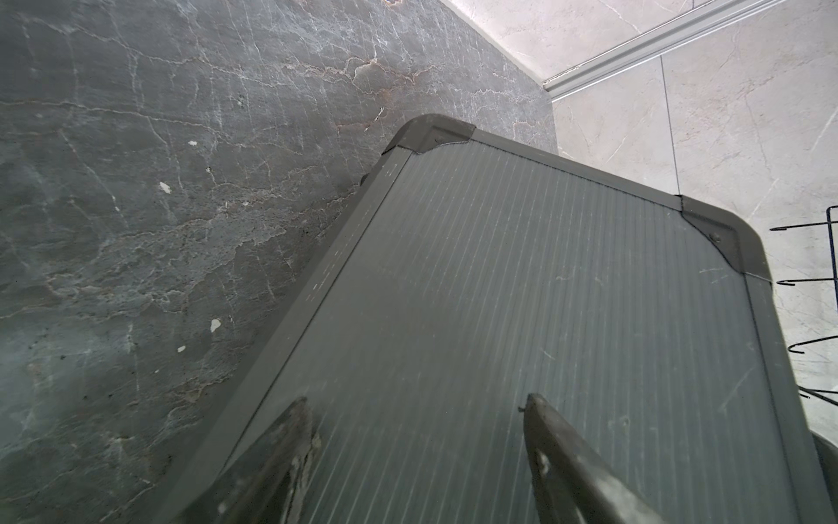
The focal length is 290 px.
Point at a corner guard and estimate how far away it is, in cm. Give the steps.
Location: (432, 129)
Endpoints: (389, 142), (466, 122)
Apparent size = √((466 − 389)² + (142 − 122)²) = 80 px
True size ≈ 4.8 cm
Depth = focal length × true size / apparent size = 290 × 4.8 / 80 = 17.4 cm
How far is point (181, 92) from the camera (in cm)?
15.3
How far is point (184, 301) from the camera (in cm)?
14.5
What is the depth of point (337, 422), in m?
0.10
